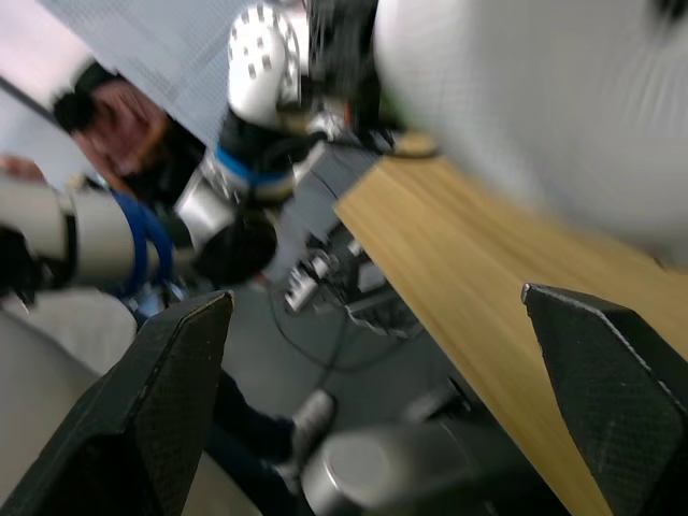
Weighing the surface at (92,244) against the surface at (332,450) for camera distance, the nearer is the surface at (92,244).
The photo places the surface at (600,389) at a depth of 0.074 m.
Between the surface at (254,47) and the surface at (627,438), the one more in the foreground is the surface at (627,438).
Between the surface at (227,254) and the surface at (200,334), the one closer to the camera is the surface at (200,334).
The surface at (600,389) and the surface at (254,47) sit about 0.245 m from each other.
